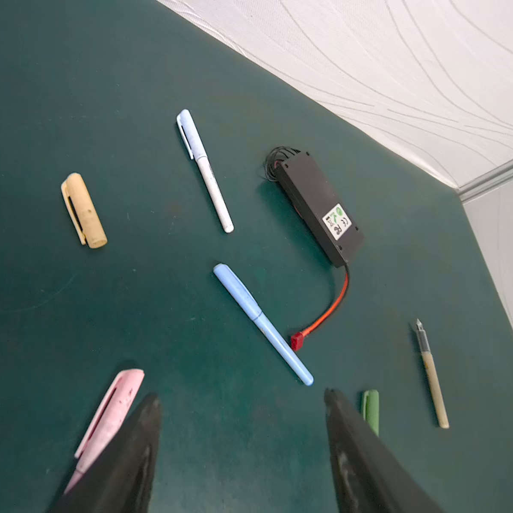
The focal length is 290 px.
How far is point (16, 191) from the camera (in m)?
0.212
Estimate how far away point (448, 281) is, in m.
0.517
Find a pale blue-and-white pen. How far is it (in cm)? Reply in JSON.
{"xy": [203, 170], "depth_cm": 30.3}
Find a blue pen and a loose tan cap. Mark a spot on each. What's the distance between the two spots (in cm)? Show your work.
Blue pen: pixel (262, 324), depth ≈ 26.8 cm
Loose tan cap: pixel (84, 209), depth ≈ 22.2 cm
Offset across the image ≈ 16.9 cm
Depth offset = 26.8 - 22.2 = 4.6 cm
Distance = sqrt(offset across the image^2 + depth offset^2) = sqrt(16.9^2 + 4.6^2) = 17.5 cm
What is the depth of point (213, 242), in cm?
28.6
